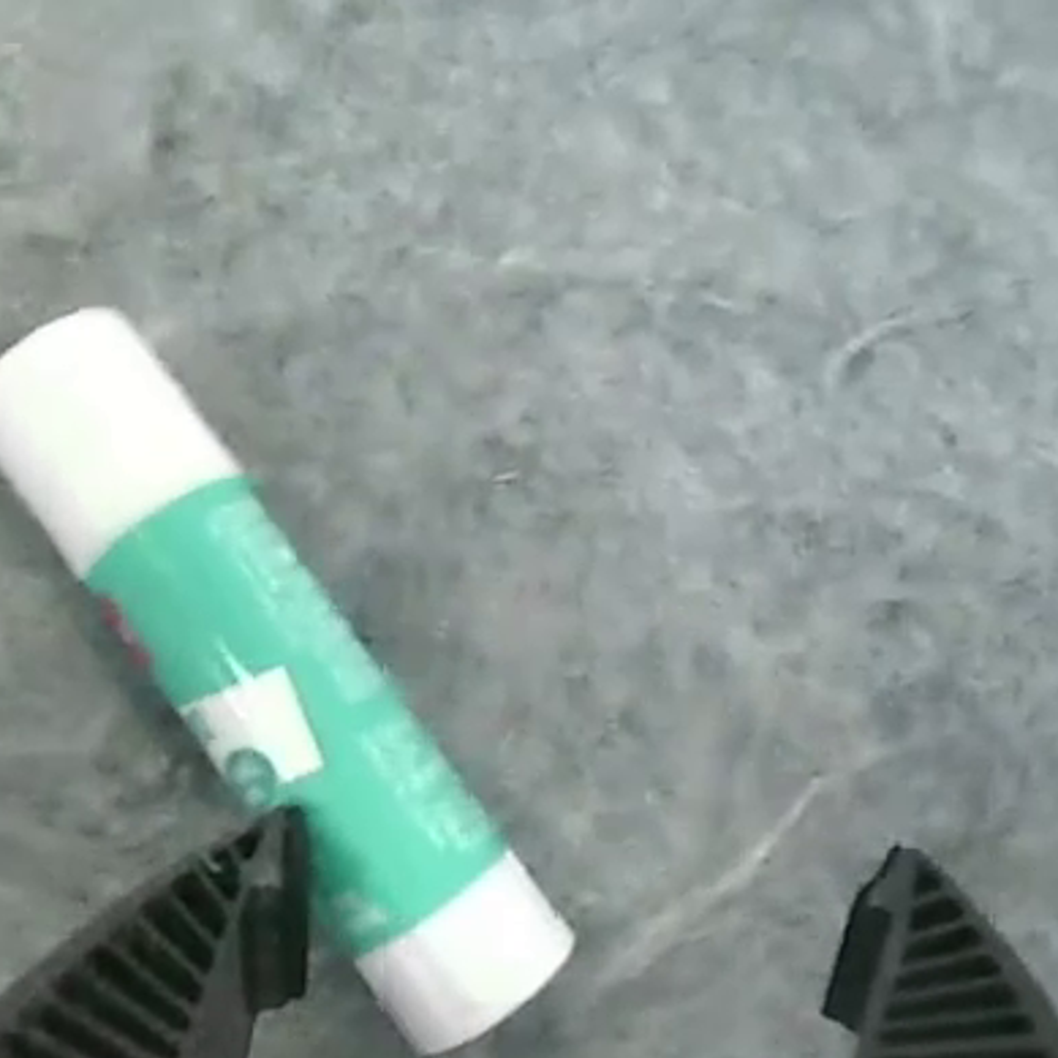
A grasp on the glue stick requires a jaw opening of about 0.8 in.
